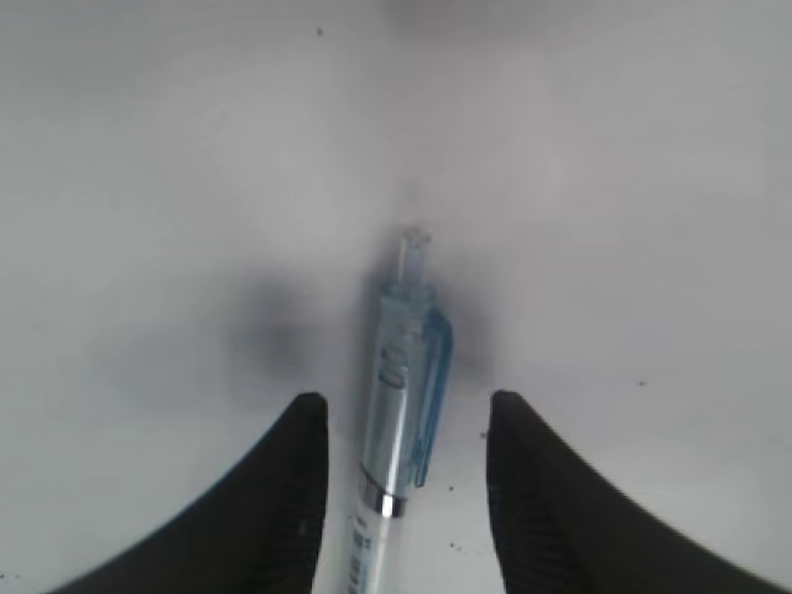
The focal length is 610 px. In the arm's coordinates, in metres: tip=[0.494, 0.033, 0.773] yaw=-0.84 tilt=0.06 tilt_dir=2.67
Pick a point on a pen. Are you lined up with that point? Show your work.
Pen: pixel (413, 347)
Going straight down, the gripper lands at: (409, 418)
Offset right in the picture ≈ 0.000 m
Offset up in the picture ≈ 0.017 m
Picture right, in the arm's axes = (cos(yaw), sin(yaw)) = (cos(-0.84), sin(-0.84)) = (0.667, -0.745)
Picture up, in the arm's axes = (-sin(yaw), cos(yaw)) = (0.745, 0.667)
Move = offset right * picture right + offset up * picture up = 0.000 * (0.667, -0.745) + 0.017 * (0.745, 0.667) = (0.013, 0.011) m
New position = tip + move = (0.494, 0.033) + (0.013, 0.011) = (0.507, 0.044) m
Length of the move = sqrt(0.013^2 + 0.011^2) = 0.017 m
Lined up (within 0.02 m)? 0.017 < 0.02, so yes
